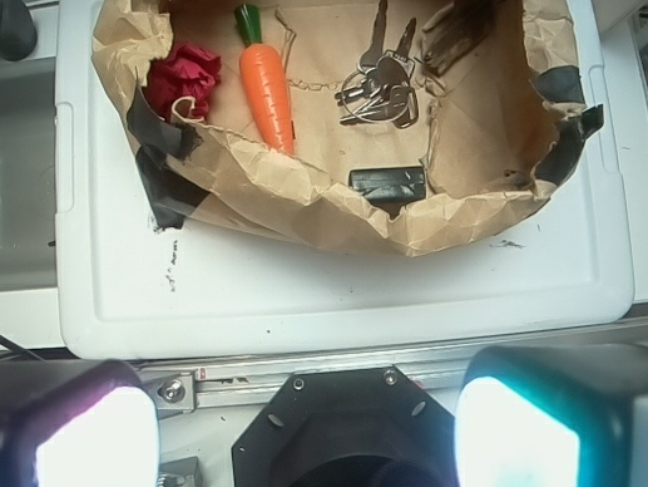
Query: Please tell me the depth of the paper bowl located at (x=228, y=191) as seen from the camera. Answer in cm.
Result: roughly 19.9 centimetres
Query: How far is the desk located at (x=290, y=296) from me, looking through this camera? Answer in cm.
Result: roughly 29.0 centimetres
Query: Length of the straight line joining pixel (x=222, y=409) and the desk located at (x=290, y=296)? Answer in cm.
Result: roughly 9.2 centimetres
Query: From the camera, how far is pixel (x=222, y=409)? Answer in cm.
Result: roughly 28.2 centimetres
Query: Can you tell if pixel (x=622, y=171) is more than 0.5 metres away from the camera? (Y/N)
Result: N
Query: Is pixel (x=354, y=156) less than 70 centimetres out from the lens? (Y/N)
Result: Y
